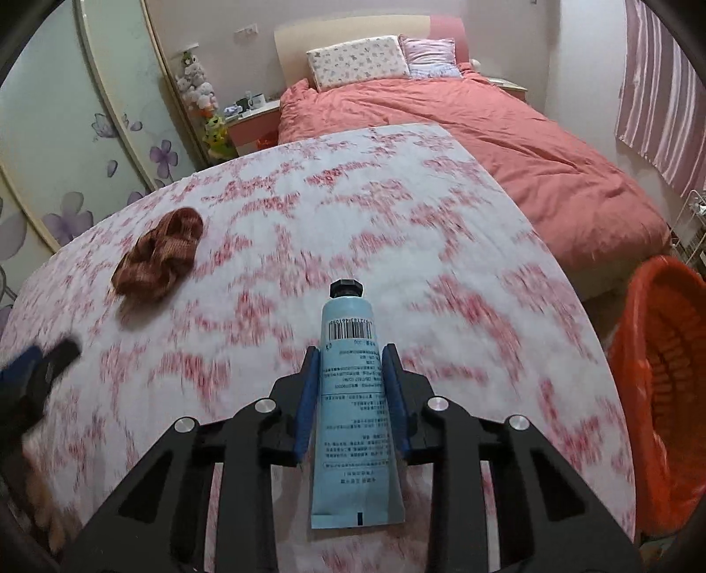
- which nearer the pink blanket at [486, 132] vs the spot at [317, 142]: the spot at [317, 142]
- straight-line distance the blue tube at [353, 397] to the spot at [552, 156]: 1.078 meters
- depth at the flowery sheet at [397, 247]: 0.172 meters
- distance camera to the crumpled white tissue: no crumpled white tissue in view
